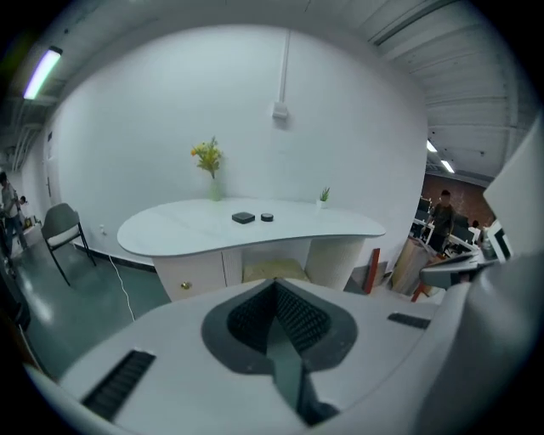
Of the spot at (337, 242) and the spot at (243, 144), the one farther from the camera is the spot at (243, 144).
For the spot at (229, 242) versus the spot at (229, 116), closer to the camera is the spot at (229, 242).
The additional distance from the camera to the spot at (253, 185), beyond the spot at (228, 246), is 53.2cm.
